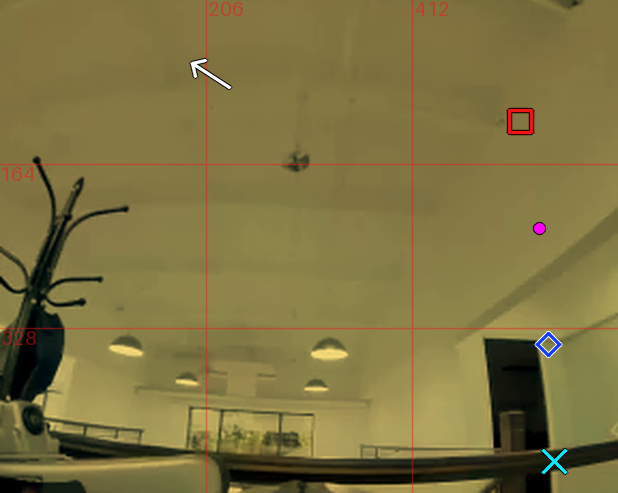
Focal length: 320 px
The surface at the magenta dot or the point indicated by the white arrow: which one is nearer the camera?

The surface at the magenta dot.

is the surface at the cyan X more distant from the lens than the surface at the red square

Nope.

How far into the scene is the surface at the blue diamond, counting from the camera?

13.9 ft.

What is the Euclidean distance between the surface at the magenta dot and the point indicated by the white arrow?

10.9 ft.

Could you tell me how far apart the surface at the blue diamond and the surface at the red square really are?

11.5 ft.

